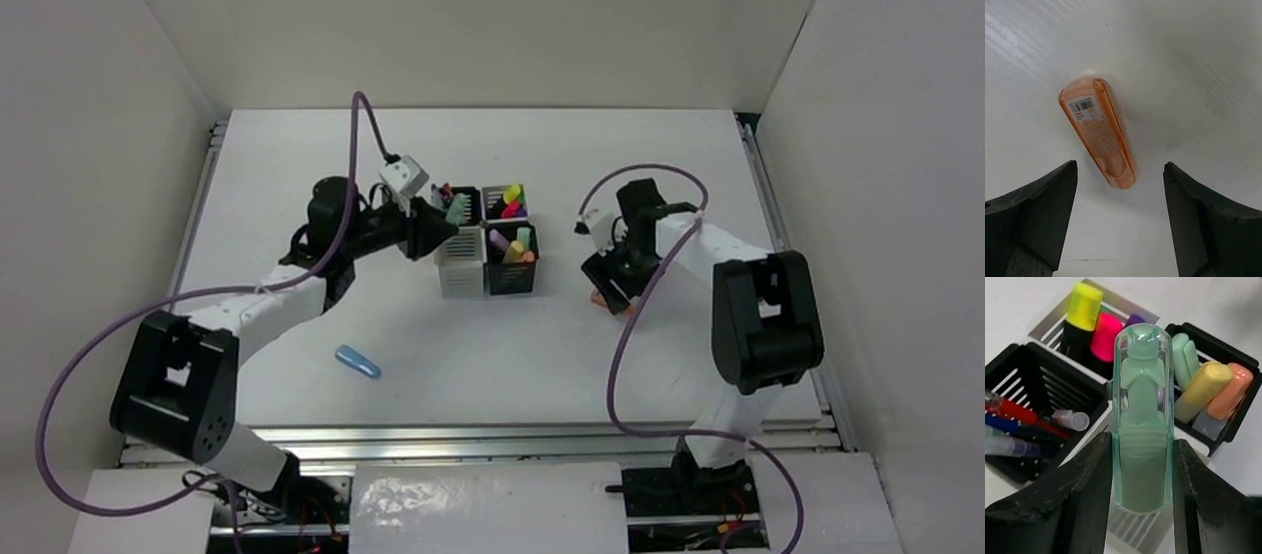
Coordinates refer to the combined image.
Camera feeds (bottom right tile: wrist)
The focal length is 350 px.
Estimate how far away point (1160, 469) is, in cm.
14.1
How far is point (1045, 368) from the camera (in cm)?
26.1
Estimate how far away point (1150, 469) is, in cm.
14.1
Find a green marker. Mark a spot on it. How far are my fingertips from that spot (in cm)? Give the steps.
Where the fingertips would meet: pixel (1141, 446), depth: about 14.9 cm
Green marker: pixel (1140, 395), depth: about 13.2 cm
Forward = object depth - fingertip depth = 13.2 - 14.9 = -1.7 cm
Right of the fingertips: about 0.0 cm
Down from the fingertips: about -2.1 cm
Total distance = sqrt(forward^2 + right^2 + down^2) = sqrt((-1.7)^2 + 0.0^2 + (-2.1)^2) = 2.7 cm
